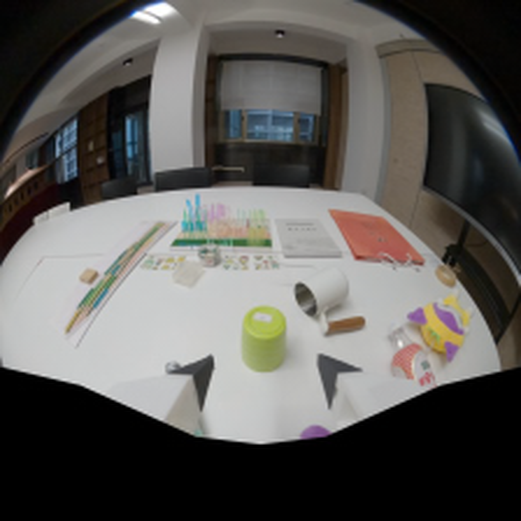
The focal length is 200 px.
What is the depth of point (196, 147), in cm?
233.7
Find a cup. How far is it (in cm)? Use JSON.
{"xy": [329, 289], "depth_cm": 34.7}
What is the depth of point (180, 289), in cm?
43.4
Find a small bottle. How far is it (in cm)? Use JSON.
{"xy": [410, 361], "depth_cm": 21.7}
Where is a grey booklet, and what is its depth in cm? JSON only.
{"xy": [298, 238], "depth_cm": 60.9}
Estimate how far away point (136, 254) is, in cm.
54.3
